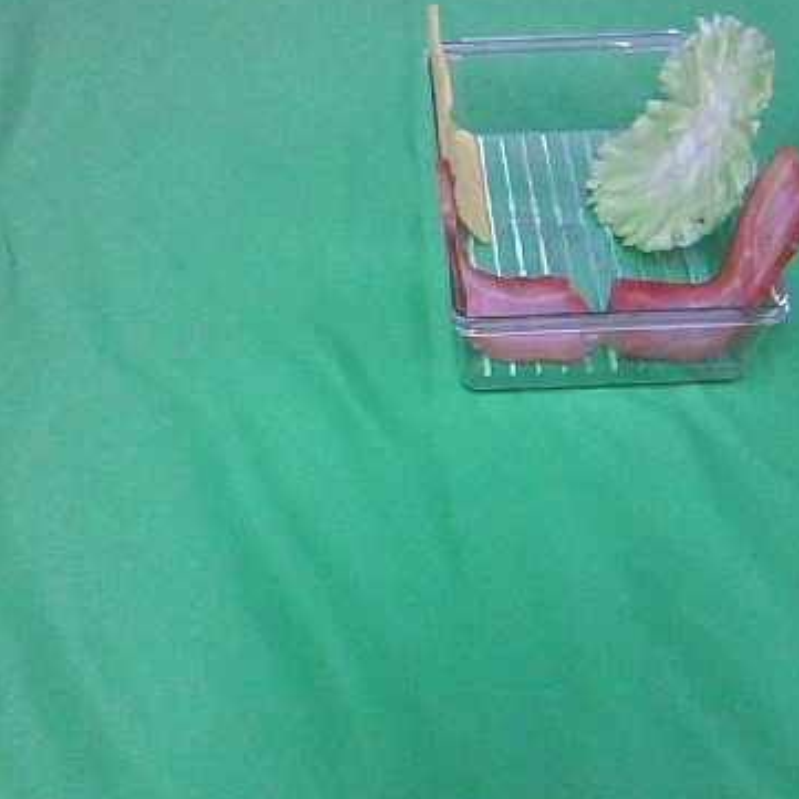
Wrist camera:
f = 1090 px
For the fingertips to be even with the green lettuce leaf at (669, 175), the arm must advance 40 cm.
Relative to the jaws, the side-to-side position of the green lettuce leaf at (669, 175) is 12 cm right.
